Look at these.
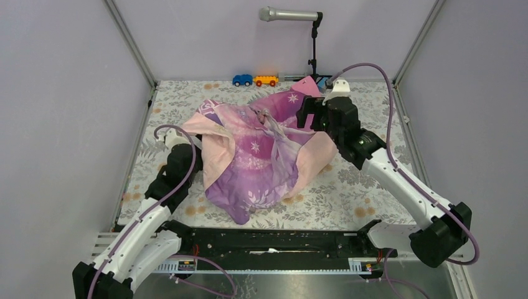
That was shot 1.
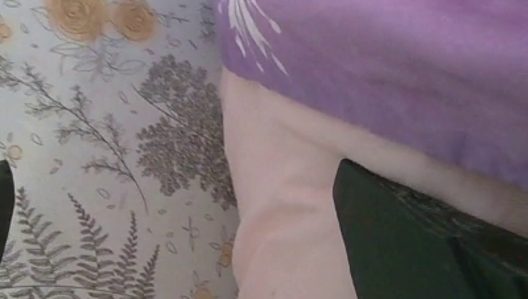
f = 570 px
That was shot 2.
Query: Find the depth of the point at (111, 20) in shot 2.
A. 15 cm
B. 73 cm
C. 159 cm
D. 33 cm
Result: D.
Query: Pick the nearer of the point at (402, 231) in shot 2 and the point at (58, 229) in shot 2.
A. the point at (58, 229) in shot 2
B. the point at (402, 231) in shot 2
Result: B.
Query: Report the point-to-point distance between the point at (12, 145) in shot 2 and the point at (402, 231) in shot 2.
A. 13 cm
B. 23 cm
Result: B.
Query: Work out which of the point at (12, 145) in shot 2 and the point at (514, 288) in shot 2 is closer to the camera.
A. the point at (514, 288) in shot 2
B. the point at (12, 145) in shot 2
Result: A.
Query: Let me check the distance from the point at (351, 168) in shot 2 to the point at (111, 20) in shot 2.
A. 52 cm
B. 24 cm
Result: B.
